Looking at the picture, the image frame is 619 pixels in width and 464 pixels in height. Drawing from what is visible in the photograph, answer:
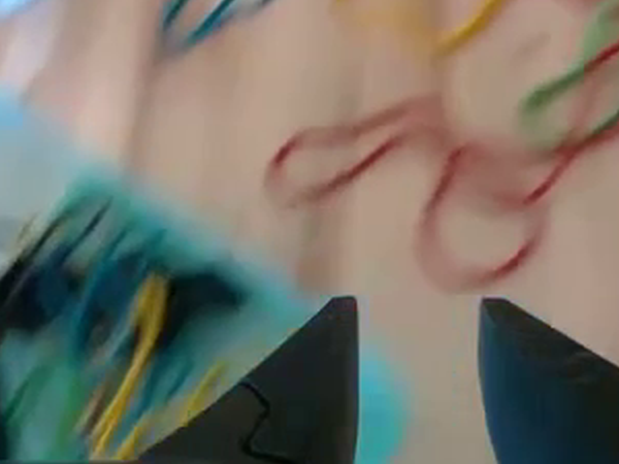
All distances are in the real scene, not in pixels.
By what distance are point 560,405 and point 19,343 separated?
29.4 centimetres

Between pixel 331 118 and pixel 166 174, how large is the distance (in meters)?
0.092

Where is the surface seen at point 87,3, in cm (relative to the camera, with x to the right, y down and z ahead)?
(-13.9, -14.5, 42.7)

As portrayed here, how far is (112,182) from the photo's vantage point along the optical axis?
0.352m

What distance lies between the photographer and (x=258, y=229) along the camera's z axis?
29.3 cm

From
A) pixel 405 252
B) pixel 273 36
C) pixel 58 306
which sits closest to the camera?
pixel 405 252

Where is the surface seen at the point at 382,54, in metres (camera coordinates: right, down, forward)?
(0.033, -0.079, 0.293)

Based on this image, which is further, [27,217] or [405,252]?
[27,217]

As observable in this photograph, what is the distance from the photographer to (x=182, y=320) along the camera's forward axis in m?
0.281

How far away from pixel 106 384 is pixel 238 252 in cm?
7.7

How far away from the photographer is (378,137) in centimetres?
27.8

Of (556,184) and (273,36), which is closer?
(556,184)

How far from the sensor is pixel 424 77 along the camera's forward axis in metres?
0.277

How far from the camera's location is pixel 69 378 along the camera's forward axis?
0.985 ft

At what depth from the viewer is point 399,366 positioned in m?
0.238

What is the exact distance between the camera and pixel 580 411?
0.219 ft

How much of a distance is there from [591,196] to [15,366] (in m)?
0.260

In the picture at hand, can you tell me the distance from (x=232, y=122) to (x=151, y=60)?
8.2 centimetres

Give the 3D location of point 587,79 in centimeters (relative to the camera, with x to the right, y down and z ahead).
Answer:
(10.3, -5.7, 23.9)

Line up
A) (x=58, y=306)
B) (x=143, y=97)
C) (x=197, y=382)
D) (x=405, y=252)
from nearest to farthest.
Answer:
(x=405, y=252), (x=197, y=382), (x=58, y=306), (x=143, y=97)

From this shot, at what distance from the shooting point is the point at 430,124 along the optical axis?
267 mm

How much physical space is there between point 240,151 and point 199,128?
3.2 centimetres

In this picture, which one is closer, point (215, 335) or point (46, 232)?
point (215, 335)
